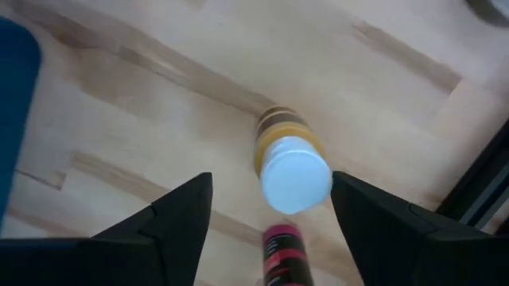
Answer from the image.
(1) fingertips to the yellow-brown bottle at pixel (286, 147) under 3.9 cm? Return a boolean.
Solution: true
